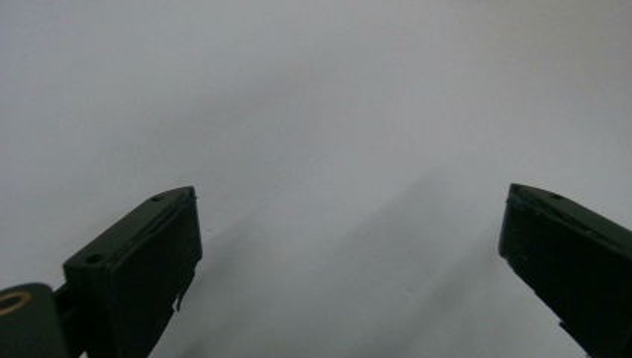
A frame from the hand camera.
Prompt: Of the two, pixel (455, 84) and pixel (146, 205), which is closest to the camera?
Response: pixel (146, 205)

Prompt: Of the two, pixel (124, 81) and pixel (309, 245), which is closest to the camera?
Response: pixel (309, 245)

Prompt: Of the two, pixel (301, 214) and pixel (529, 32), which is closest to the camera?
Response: pixel (301, 214)

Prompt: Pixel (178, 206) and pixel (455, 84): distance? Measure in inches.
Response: 5.3

